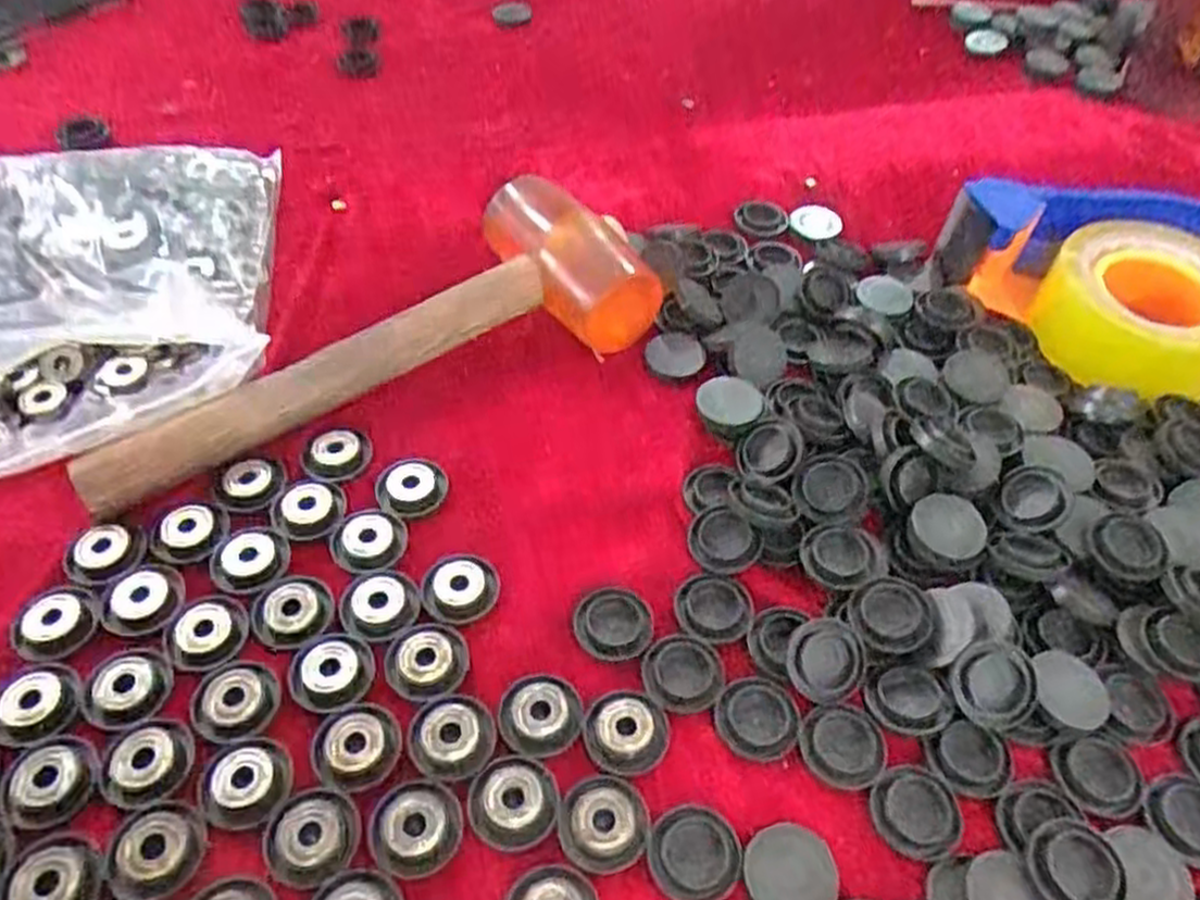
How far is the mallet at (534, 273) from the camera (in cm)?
43.2
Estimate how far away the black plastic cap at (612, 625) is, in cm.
36.6
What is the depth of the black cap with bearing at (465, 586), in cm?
37.6
